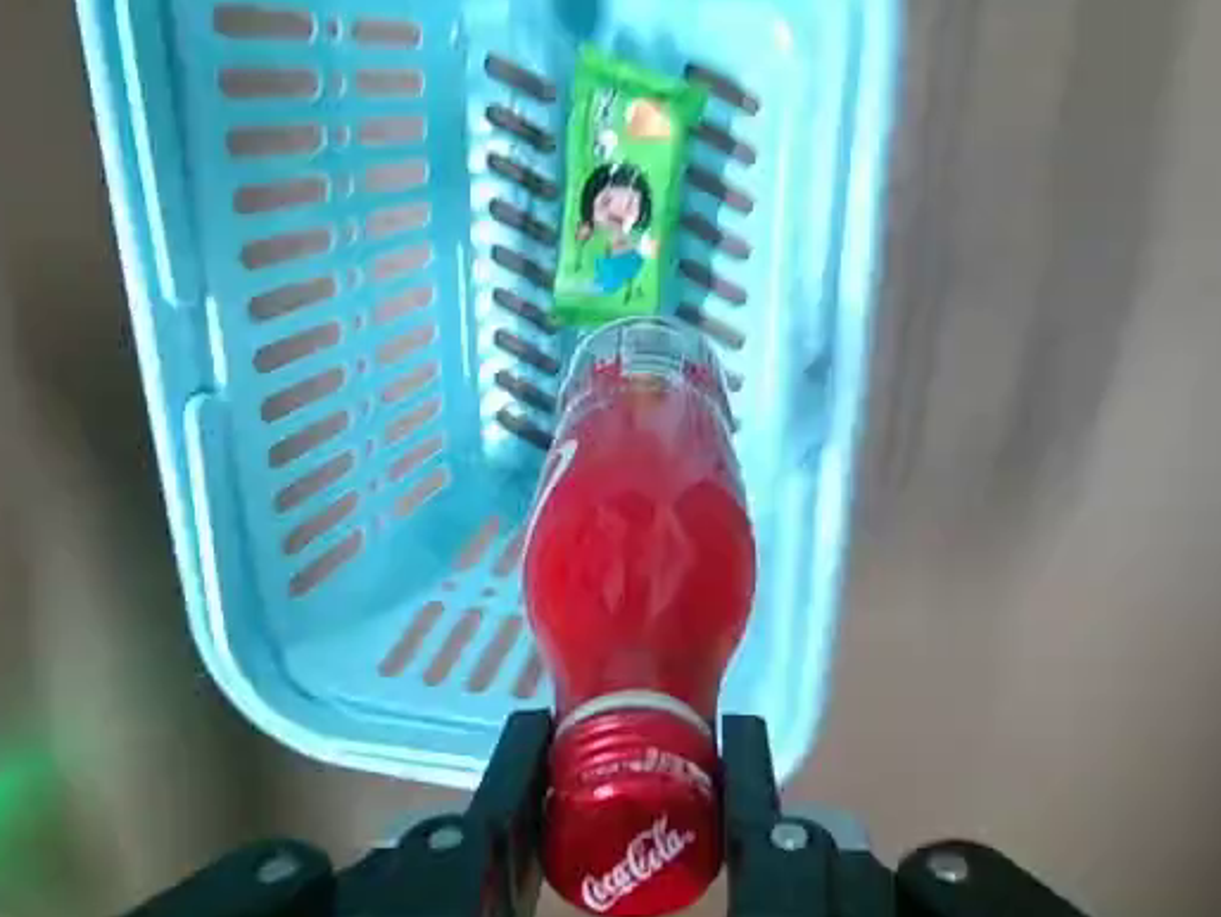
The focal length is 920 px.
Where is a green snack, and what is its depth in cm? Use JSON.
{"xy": [633, 115], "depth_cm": 39.0}
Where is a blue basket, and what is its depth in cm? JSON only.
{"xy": [333, 55], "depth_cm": 34.8}
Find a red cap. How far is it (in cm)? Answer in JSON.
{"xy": [633, 808], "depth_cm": 12.9}
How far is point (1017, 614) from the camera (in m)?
0.478
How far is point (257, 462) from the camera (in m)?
0.340
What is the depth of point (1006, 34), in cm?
38.5
